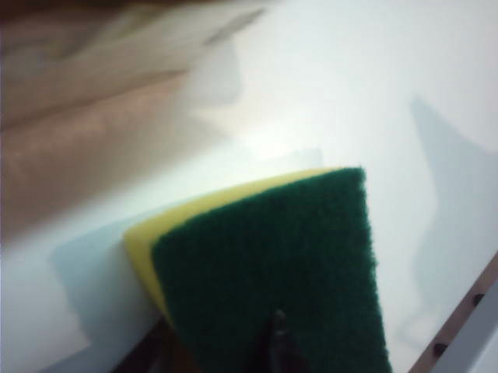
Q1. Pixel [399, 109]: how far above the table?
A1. Roughly 0.0 cm

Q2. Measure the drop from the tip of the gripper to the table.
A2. Roughly 1.6 cm

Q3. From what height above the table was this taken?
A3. Roughly 9.9 cm

